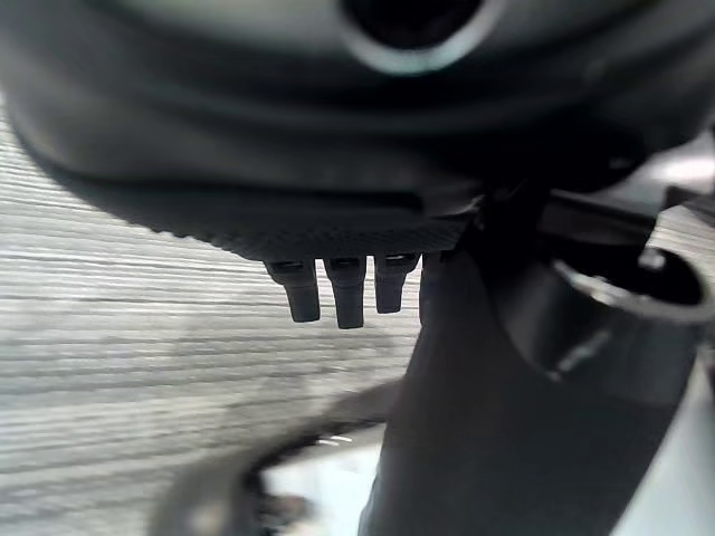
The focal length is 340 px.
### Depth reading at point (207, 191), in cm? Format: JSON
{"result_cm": 6.1}

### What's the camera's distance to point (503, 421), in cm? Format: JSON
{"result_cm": 6.6}

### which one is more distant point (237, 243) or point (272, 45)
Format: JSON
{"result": "point (237, 243)"}

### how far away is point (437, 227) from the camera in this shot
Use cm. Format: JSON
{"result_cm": 7.3}

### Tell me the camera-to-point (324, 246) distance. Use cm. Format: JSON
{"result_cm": 8.2}

